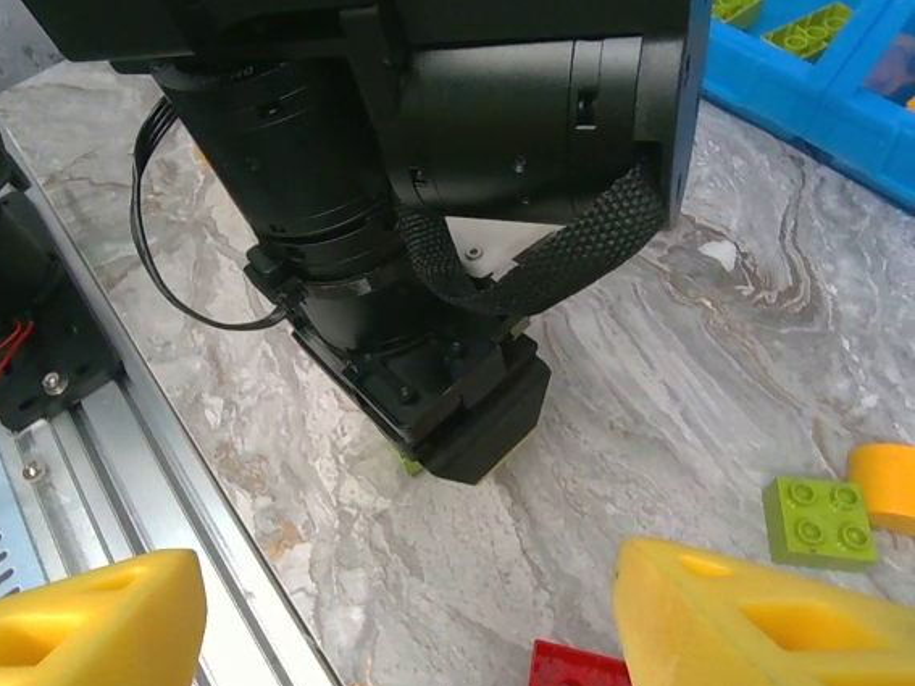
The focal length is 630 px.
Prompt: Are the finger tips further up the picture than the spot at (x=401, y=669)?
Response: Yes.

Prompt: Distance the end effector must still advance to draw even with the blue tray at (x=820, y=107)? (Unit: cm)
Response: 28.9 centimeters in the pointing direction.

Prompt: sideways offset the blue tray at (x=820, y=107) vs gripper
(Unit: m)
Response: Best guess: 0.228 meters right.

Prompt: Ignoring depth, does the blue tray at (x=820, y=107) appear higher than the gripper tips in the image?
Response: Yes.

